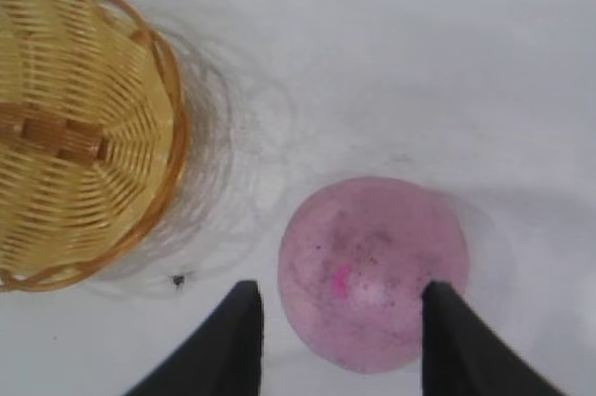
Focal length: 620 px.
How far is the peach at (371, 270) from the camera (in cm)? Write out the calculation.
Physical size ≈ 6.6 cm
Opposite edges: (340, 365), (401, 181)
Size in pixels = √((401 − 340)² + (365 − 181)²) = 194 px
Depth = focal length × physical size ÷ size in pixels = 620 × 6.6 ÷ 194 = 21.1 cm
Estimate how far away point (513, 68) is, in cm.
22.4
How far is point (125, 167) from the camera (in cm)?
24.1
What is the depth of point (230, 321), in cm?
10.1
